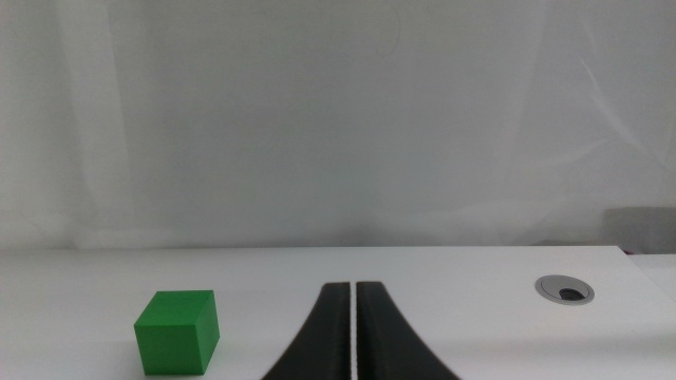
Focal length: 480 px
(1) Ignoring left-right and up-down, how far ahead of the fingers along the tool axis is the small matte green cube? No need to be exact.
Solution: 22 centimetres
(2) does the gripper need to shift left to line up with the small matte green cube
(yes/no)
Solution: yes
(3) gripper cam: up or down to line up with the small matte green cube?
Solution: down
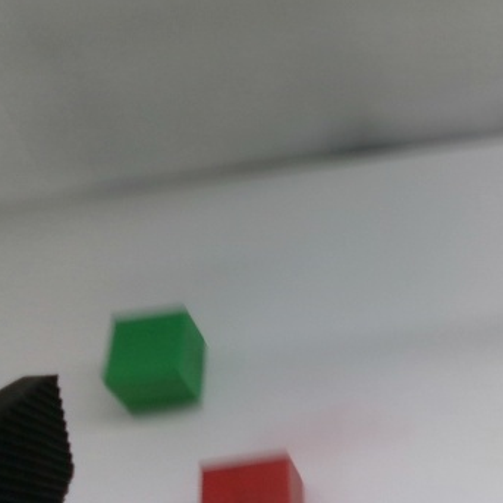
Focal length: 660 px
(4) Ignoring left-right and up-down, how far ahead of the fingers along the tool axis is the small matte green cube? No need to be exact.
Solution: 28 centimetres
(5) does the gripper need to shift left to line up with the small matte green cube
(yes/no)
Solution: yes
